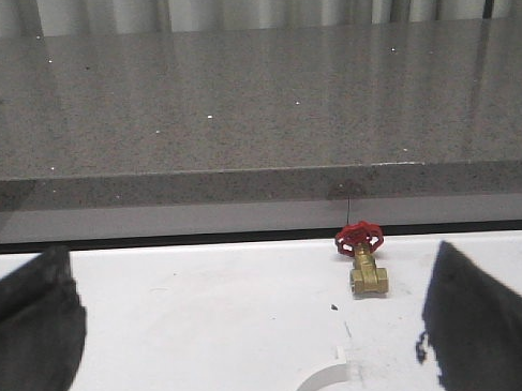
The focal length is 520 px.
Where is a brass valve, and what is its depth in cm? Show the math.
Location: (368, 277)
Opposite edges: (357, 223), (365, 293)
Apparent size = √((365 - 357)² + (293 - 223)²) = 70 px
Actual size ≈ 7.2 cm
Distance from the camera = focal length · actual size / apparent size = 520 · 7.2 / 70 = 53.5 cm
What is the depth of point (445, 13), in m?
1.159
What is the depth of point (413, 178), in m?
0.573
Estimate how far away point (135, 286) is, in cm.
54.9
